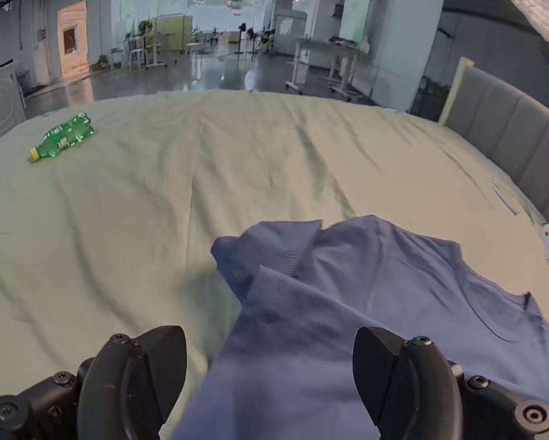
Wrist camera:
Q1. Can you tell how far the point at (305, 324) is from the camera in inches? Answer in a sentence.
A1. The scene depth at the point at (305, 324) is 6.3 inches.

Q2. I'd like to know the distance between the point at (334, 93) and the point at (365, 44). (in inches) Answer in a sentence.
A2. The vector from the point at (334, 93) to the point at (365, 44) has a length of 38.3 inches.

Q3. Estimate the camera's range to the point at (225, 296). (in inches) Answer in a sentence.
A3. The point at (225, 296) sits 7.3 inches from the camera.

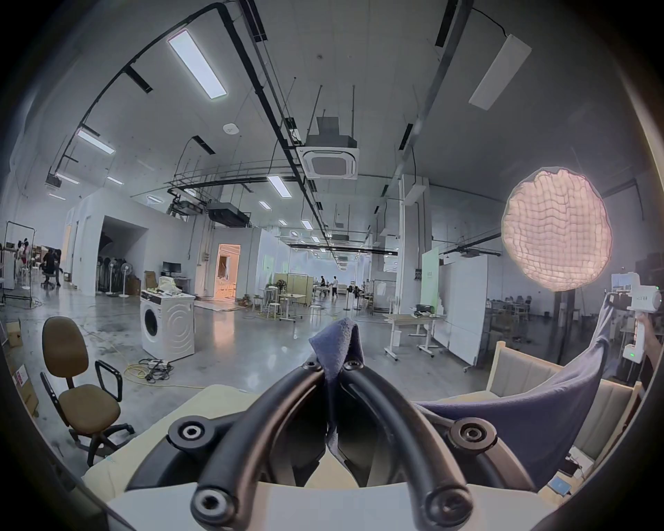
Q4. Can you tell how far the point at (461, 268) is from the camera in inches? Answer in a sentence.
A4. The scene depth at the point at (461, 268) is 126.5 inches.

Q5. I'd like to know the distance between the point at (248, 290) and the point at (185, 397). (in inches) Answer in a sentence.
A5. The vector from the point at (248, 290) to the point at (185, 397) has a length of 235.5 inches.

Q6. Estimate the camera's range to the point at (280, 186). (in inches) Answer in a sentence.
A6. The point at (280, 186) sits 178.3 inches from the camera.

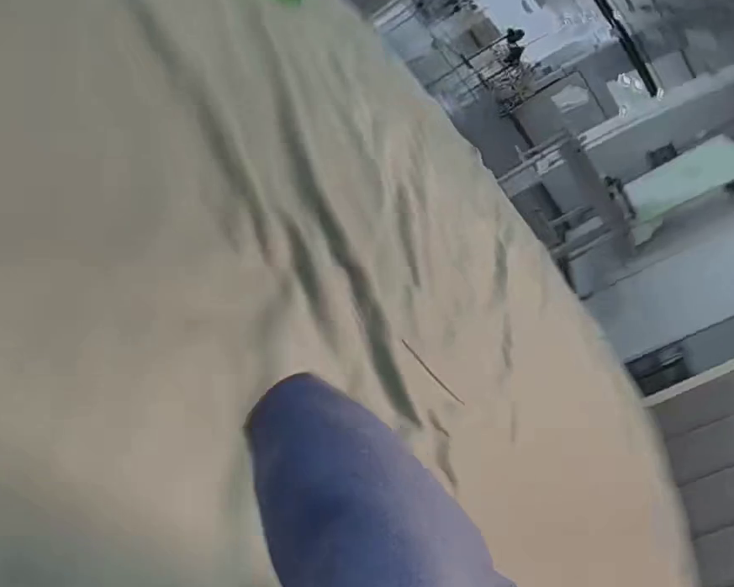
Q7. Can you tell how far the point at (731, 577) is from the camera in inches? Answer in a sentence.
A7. The scene depth at the point at (731, 577) is 28.7 inches.

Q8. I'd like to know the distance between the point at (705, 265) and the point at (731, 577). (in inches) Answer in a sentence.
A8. The vector from the point at (705, 265) to the point at (731, 577) has a length of 114.9 inches.

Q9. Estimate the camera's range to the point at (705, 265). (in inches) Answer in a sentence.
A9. The point at (705, 265) sits 117.0 inches from the camera.

